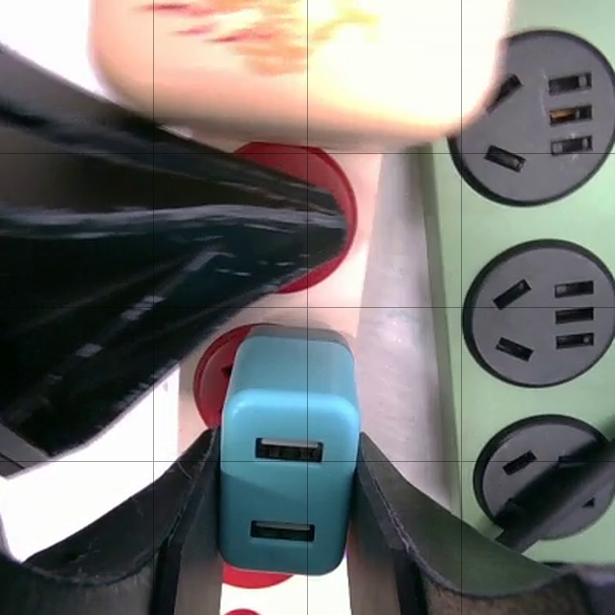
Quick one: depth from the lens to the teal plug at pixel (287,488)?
12.1 cm
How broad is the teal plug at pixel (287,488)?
2.7 cm
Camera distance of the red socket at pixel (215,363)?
15.7 cm
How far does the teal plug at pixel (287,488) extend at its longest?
5.5 cm
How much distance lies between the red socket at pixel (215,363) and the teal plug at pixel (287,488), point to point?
4.8 cm
